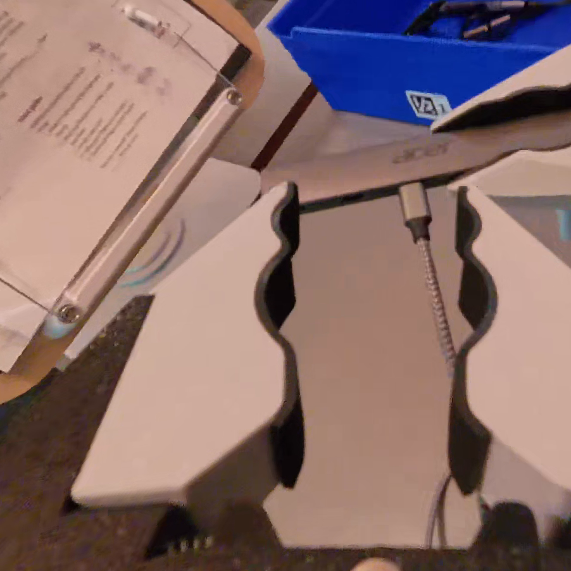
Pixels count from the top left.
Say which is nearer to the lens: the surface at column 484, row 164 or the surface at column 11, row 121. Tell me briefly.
The surface at column 484, row 164, I think.
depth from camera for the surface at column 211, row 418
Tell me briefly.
8 centimetres, roughly.
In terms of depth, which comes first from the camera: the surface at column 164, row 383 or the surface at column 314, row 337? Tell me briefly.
It looks like the surface at column 164, row 383 is nearer.
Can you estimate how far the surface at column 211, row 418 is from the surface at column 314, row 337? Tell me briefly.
Somewhere around 30 centimetres.
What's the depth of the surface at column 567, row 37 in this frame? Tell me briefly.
39 centimetres.
